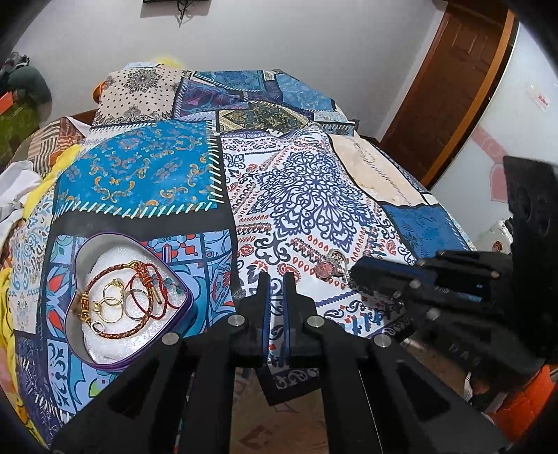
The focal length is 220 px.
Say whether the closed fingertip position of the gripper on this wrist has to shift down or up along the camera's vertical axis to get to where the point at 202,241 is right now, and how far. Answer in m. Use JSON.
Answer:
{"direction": "up", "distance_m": 0.020}

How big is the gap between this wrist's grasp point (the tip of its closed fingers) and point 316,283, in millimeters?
30

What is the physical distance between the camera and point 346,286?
146 millimetres

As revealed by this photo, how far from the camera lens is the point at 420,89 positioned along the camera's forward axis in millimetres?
1364

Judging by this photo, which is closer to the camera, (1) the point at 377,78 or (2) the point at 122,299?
(2) the point at 122,299

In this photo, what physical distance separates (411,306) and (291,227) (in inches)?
4.11

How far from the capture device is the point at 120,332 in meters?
0.096

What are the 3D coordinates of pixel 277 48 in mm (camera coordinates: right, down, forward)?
(-16, -1168, 1059)

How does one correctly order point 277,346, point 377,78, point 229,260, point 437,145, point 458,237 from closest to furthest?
point 277,346, point 229,260, point 458,237, point 437,145, point 377,78

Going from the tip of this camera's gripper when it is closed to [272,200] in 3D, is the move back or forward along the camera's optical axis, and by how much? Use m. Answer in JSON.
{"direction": "forward", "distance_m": 0.063}

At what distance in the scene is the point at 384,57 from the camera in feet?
4.085

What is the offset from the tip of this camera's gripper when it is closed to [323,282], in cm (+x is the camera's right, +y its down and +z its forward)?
(3.1, 0.6, 1.6)

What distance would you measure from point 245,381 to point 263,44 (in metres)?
1.550

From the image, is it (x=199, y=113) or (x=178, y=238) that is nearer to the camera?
(x=178, y=238)

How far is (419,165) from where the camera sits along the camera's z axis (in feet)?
4.929

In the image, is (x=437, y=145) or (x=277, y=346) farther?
(x=437, y=145)

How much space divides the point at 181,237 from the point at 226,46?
1.380 m

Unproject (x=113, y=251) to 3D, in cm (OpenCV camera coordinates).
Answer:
(-13.0, 2.1, 13.0)

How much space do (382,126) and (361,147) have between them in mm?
2010

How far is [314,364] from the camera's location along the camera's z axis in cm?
6.6

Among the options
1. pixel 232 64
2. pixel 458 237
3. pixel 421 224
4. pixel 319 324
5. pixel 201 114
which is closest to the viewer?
pixel 319 324

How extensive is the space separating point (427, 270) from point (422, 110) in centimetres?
203.2

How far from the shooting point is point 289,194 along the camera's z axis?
0.625 ft

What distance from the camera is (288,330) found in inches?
3.02

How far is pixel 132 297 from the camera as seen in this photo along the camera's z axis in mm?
114

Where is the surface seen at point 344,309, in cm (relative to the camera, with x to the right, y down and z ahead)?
(4.3, 5.6, 13.1)

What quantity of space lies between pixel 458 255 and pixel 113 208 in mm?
309
